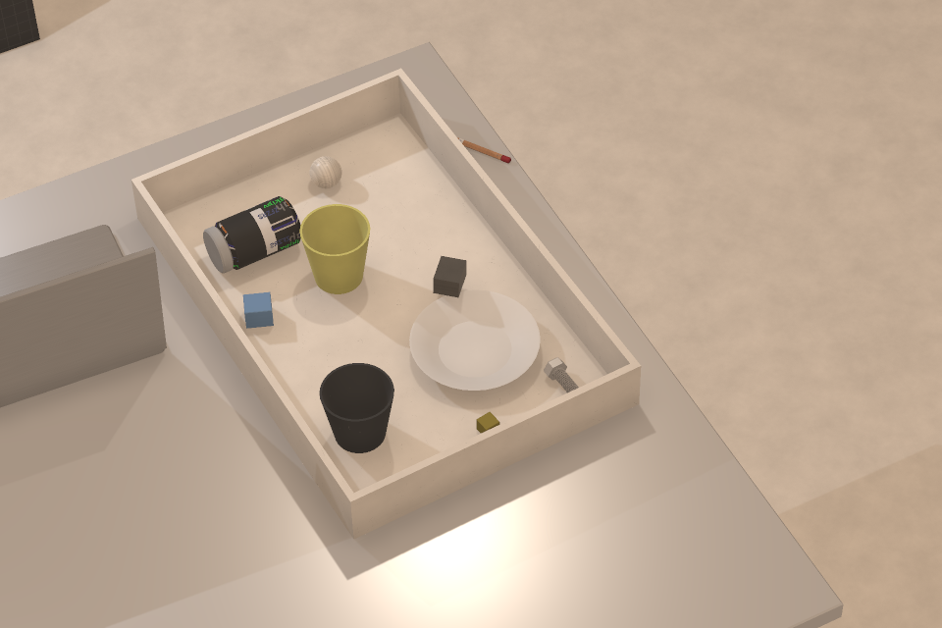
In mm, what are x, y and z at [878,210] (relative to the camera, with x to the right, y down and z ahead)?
(678, -172, 4329)

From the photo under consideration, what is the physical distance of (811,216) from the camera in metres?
4.323

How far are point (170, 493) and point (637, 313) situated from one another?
1.250 meters

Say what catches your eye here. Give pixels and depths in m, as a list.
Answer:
- cup (336,246): 3.355 m

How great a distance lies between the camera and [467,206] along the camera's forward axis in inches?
134.92

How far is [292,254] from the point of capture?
337.7cm

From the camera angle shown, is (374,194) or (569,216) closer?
(374,194)

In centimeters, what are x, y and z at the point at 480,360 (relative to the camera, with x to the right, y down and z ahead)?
(1.2, 5.8, 325.2)

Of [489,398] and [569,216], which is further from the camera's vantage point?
[569,216]

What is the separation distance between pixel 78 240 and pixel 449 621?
76.4cm

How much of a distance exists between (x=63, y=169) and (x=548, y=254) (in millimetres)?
1404

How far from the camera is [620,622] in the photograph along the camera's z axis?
118.28 inches

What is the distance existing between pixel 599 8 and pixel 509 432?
1.709 meters

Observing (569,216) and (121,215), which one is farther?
(569,216)

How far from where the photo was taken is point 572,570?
3053mm

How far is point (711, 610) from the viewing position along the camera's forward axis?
3.013m

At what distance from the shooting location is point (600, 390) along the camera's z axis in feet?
10.314

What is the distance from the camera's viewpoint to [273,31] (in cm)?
463.1
